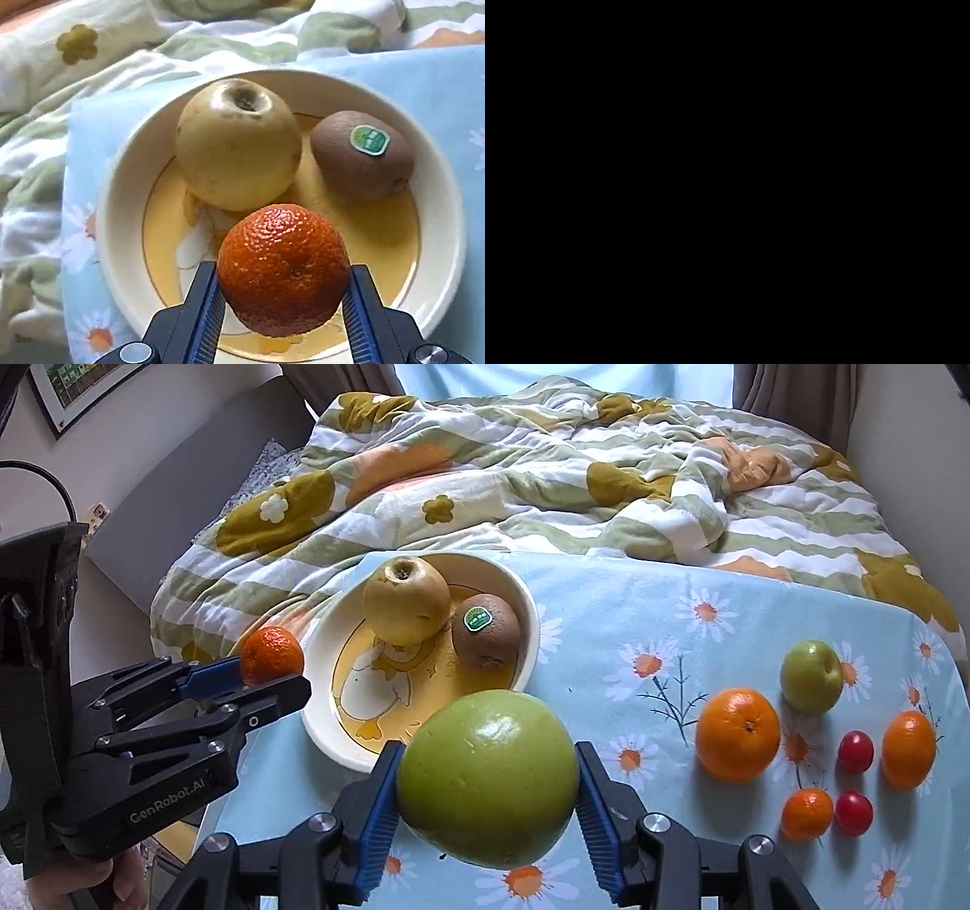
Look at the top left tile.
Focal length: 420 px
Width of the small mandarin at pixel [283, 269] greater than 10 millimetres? Yes.
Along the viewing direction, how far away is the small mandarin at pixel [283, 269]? The z-distance from the camera to the small mandarin at pixel [283, 269] is 100 millimetres.
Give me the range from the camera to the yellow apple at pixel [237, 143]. The estimated depth of the yellow apple at pixel [237, 143] from the camera is 206 millimetres.
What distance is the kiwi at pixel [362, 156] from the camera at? The kiwi at pixel [362, 156] lies at roughly 229 millimetres from the camera.
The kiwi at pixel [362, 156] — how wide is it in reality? Measured across, the kiwi at pixel [362, 156] comes to 55 millimetres.
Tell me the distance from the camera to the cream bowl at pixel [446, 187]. In this image, the depth of the cream bowl at pixel [446, 187] is roughly 228 millimetres.
